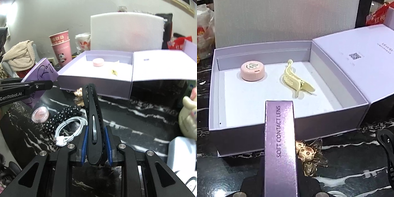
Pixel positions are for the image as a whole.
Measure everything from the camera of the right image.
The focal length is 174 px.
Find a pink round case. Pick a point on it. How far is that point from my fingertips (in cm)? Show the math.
Where the fingertips would meet: pixel (278, 163), depth ≈ 13.1 cm
Pink round case: pixel (252, 71), depth ≈ 32.8 cm
Forward = object depth - fingertip depth = 32.8 - 13.1 = 19.7 cm
Right of the fingertips ≈ -5.2 cm
Down from the fingertips ≈ -12.6 cm
Straight-line distance = sqrt(forward^2 + right^2 + down^2) = sqrt(19.7^2 + (-5.2)^2 + (-12.6)^2) = 24.0 cm
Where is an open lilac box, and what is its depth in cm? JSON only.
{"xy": [223, 111], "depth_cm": 28.3}
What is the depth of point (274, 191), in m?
0.072
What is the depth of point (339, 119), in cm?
23.5
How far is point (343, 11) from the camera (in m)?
0.338
